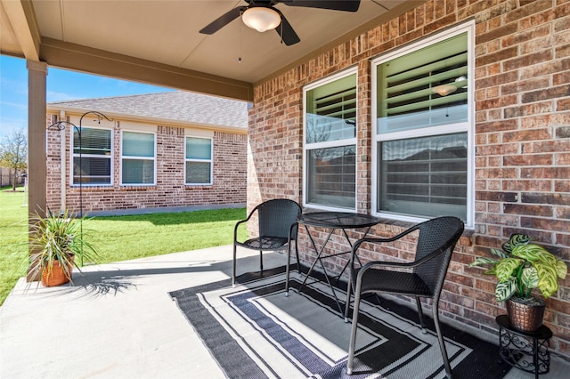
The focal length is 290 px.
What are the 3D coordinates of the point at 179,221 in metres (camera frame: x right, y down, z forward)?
(-2.62, 0.81, 7.25)

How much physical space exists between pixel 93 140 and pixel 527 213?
950 centimetres

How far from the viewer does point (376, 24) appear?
3.01 m

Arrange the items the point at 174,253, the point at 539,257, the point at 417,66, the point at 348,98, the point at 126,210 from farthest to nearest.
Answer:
the point at 126,210 → the point at 174,253 → the point at 348,98 → the point at 417,66 → the point at 539,257

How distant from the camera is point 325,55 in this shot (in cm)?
366

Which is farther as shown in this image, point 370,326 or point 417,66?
point 417,66

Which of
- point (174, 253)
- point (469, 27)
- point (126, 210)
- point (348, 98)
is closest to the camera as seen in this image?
point (469, 27)

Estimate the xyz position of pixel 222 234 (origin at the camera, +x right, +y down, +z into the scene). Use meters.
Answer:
(-1.29, 0.92, 6.00)

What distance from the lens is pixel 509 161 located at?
211 centimetres

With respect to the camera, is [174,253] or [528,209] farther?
[174,253]

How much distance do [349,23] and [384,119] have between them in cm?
108

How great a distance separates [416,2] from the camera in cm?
266

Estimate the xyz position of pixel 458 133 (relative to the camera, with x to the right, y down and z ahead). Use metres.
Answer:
(1.49, -0.48, 2.52)

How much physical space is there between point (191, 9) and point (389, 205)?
2779 mm

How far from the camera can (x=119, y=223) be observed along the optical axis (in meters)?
6.96

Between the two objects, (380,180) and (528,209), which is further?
(380,180)

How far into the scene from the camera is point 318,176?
4.04 metres

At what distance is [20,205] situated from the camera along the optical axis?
30.6 feet

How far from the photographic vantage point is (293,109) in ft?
13.8

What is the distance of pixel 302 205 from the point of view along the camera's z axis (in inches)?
163

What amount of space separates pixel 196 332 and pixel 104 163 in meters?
7.79

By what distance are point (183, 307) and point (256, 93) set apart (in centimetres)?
358

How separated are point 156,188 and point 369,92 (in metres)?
7.83
